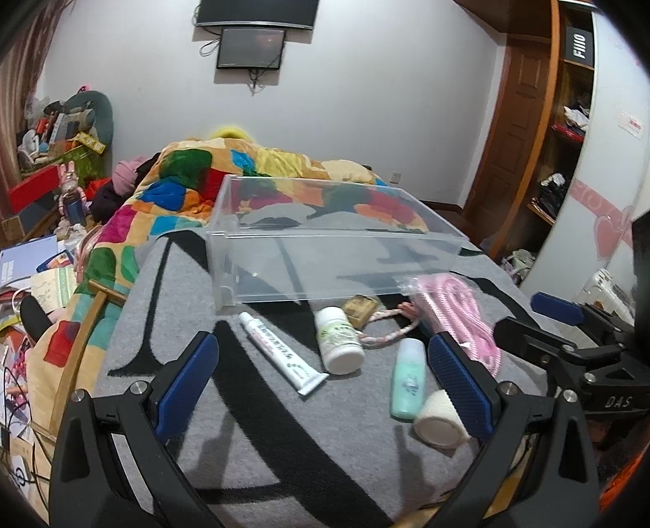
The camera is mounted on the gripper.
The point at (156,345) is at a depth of 16.2 cm.
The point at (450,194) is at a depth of 229.0 cm.
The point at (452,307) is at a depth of 20.1 cm.
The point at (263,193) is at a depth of 31.7 cm.
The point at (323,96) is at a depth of 145.5 cm.
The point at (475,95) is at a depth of 162.7 cm.
